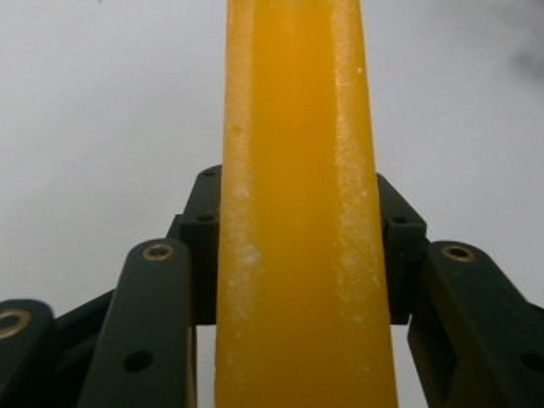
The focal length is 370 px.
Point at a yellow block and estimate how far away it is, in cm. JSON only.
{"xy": [305, 340], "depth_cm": 6.8}
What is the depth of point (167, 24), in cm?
26.1
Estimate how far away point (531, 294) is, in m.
0.222
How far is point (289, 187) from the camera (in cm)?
7.6
